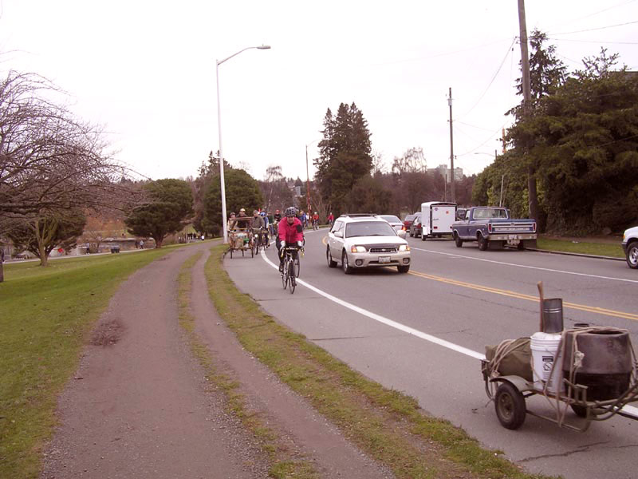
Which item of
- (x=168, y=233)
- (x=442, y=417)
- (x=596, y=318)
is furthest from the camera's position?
(x=168, y=233)

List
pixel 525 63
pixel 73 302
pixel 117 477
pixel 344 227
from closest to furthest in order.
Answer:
pixel 117 477, pixel 73 302, pixel 344 227, pixel 525 63

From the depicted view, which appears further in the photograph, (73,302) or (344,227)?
(344,227)

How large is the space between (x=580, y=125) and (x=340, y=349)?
76.0ft

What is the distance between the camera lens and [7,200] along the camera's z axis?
51.7ft

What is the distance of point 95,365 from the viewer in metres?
7.50

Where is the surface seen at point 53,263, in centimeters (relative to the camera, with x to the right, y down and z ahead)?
(-2148, 197, 4838)

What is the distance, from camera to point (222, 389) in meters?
6.19

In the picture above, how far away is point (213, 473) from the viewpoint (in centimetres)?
423

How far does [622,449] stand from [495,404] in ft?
3.37

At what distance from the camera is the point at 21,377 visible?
7.02 m

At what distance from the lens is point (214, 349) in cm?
808

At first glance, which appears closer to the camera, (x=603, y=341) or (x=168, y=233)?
(x=603, y=341)

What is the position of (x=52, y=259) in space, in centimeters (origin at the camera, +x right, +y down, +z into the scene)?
(-2892, 212, 6475)

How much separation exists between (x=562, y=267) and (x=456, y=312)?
9337 millimetres

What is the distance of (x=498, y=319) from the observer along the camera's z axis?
987cm

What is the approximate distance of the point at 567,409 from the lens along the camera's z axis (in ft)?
15.8

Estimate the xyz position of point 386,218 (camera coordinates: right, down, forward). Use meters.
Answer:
(4.05, -1.27, 35.88)

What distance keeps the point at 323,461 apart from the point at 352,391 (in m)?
1.64

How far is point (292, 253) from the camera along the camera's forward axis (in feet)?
47.3

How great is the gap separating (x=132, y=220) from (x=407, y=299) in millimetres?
39241

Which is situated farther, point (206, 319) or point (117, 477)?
point (206, 319)

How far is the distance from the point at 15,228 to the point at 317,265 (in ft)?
40.4
